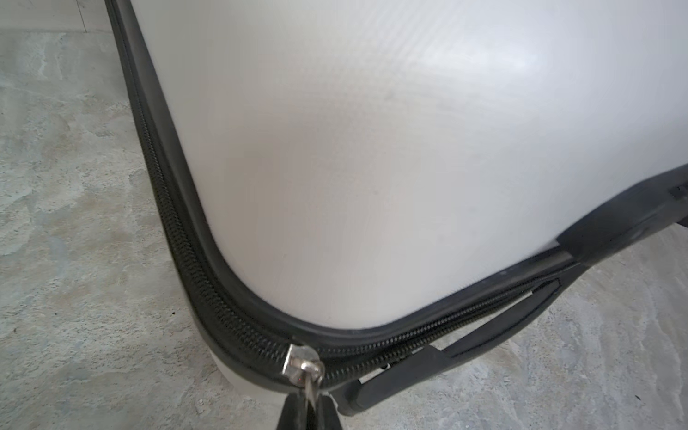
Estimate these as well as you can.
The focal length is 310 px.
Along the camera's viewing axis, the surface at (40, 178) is 224 mm out.
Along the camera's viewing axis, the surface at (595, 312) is 333 mm out.
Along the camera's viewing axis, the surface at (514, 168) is 68 mm out.
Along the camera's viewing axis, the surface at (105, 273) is 197 mm out.
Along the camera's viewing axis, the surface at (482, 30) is 58 mm out.
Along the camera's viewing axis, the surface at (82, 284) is 188 mm out.
